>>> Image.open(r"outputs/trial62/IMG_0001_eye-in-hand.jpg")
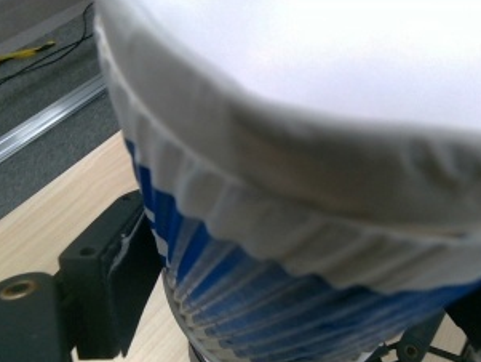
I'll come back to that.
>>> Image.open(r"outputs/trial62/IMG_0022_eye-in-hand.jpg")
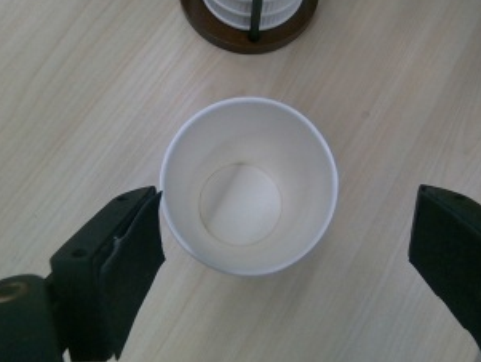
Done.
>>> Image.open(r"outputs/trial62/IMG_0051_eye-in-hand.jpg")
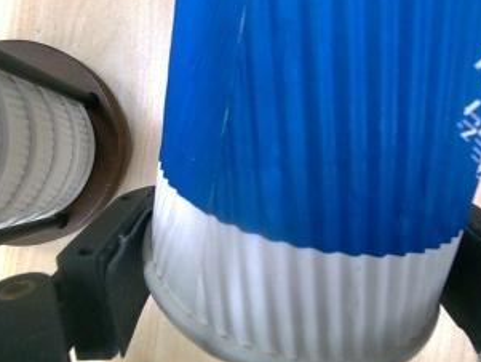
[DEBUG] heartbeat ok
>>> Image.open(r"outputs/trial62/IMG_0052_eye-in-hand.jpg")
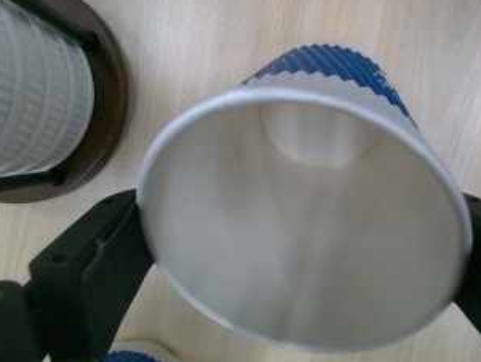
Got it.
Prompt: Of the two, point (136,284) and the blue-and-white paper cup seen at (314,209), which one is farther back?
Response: The blue-and-white paper cup seen at (314,209)

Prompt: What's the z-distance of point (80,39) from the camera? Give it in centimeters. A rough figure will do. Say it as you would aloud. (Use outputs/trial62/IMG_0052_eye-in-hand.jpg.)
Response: Fifteen centimetres

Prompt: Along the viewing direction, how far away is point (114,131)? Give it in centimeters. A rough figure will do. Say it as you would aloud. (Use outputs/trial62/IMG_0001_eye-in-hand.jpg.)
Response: One hundred thirty centimetres

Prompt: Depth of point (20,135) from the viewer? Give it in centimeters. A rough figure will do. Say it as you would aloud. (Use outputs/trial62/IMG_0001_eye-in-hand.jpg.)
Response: One hundred twenty-five centimetres

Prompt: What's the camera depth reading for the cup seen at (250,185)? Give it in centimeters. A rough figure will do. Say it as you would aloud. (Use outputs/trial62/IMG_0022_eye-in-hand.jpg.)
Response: Twenty-four centimetres

